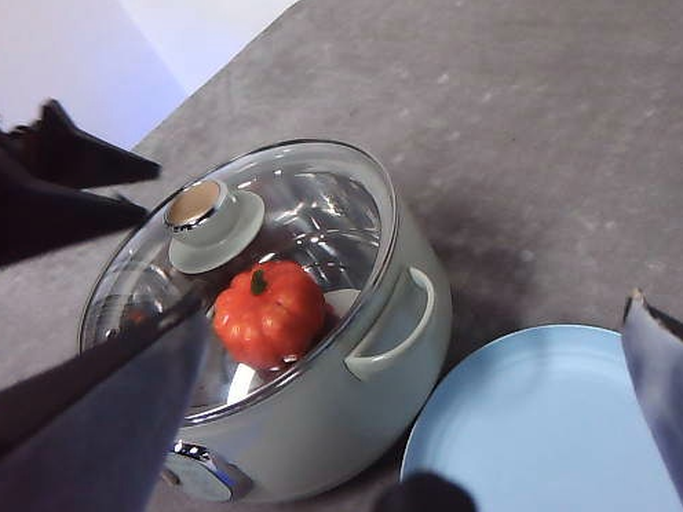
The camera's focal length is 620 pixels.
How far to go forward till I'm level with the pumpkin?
I'd say 257 millimeters.
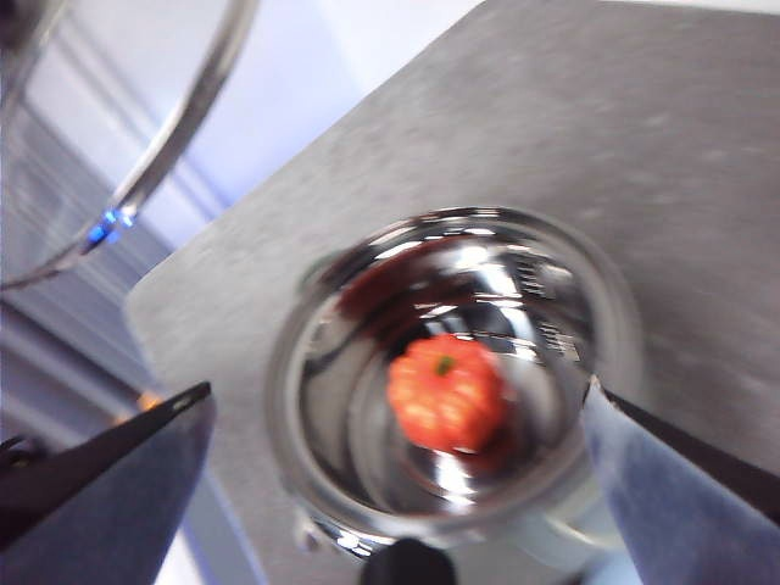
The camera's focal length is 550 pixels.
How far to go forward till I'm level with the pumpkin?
I'd say 187 millimeters.
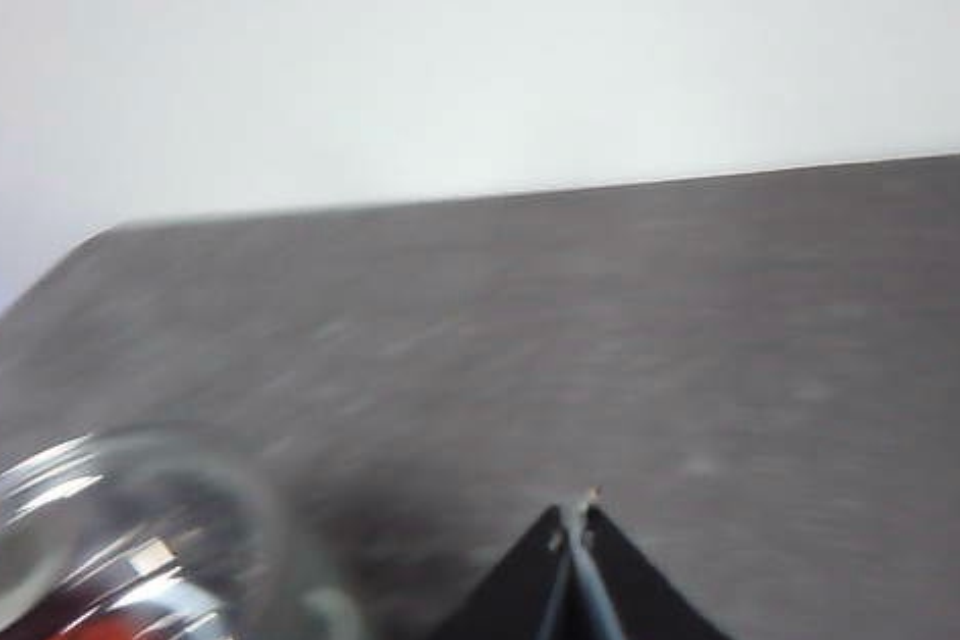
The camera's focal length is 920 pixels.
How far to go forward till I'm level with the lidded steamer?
I'd say 307 millimeters.
